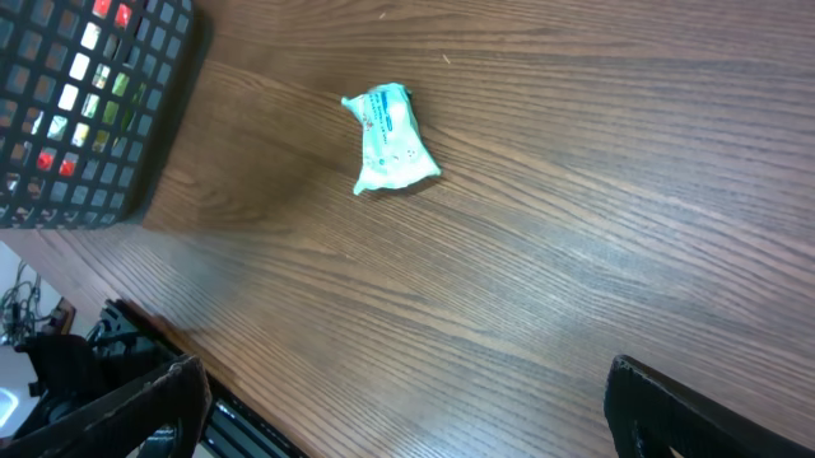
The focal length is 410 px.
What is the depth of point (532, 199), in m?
0.373
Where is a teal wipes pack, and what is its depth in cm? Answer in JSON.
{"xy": [397, 160], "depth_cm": 40.1}
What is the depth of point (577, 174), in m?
0.360
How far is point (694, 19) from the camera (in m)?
0.338
